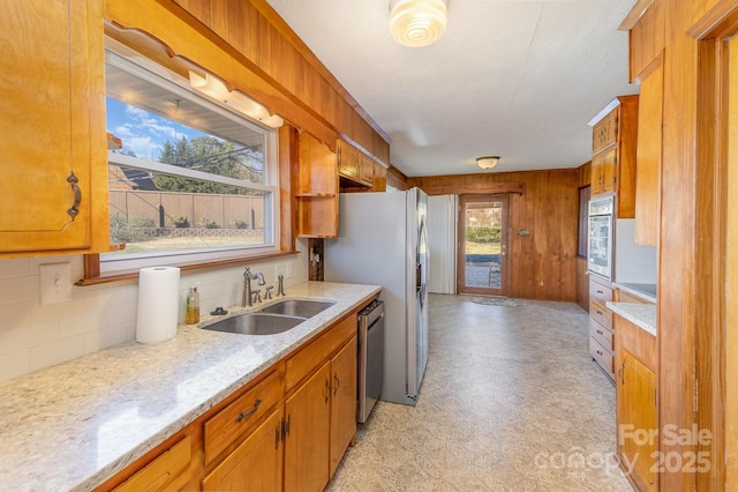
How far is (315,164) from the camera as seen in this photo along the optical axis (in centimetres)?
247

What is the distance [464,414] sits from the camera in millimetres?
2336

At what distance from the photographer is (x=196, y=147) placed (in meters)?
1.80

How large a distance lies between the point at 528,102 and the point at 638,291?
5.88 feet

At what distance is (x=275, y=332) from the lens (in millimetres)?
1758

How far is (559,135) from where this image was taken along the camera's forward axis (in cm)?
374

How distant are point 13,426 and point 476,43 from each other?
2469 millimetres

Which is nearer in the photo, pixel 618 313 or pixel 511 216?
pixel 618 313

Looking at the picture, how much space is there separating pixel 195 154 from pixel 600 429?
319 cm

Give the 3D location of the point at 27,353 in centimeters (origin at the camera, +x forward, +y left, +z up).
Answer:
(97, 107, -34)

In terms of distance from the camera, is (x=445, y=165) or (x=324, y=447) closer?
(x=324, y=447)

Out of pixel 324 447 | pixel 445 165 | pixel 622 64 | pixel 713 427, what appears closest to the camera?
pixel 713 427

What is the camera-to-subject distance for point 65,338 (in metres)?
1.07

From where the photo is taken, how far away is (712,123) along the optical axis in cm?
112

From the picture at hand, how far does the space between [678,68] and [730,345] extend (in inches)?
42.3

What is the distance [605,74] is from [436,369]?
278 centimetres

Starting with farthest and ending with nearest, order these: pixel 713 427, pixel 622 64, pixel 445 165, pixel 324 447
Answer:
pixel 445 165 → pixel 622 64 → pixel 324 447 → pixel 713 427

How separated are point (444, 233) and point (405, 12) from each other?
17.2 ft

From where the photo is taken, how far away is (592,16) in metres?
1.64

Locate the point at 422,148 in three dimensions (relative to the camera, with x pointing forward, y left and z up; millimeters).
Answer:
(4270, -739, 1342)

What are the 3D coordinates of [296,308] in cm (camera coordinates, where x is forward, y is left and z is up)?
(210, 49, -43)

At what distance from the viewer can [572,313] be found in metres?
4.96
